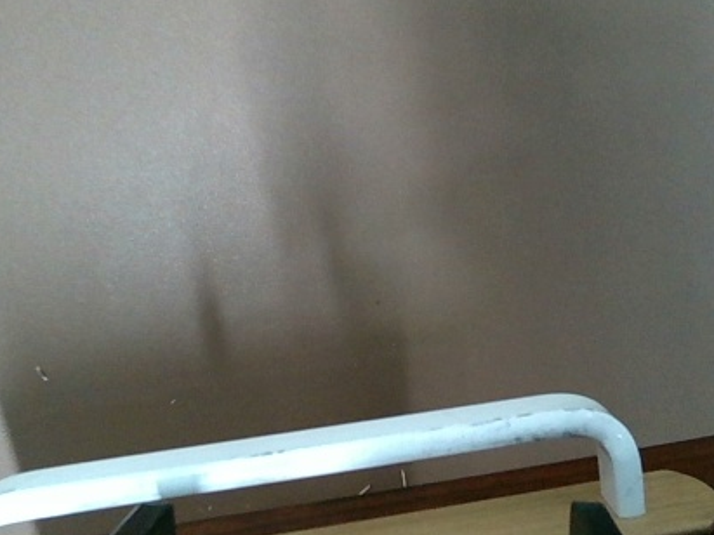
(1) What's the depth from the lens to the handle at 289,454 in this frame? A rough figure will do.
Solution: about 160 millimetres
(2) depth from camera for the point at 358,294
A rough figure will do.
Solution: about 297 millimetres
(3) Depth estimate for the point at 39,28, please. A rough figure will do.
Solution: about 273 millimetres
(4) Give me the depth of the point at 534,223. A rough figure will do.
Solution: about 292 millimetres
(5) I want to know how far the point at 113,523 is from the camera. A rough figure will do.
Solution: about 318 millimetres
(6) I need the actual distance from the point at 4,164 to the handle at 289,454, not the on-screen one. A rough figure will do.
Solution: about 196 millimetres
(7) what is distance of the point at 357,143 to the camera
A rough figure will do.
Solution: about 284 millimetres
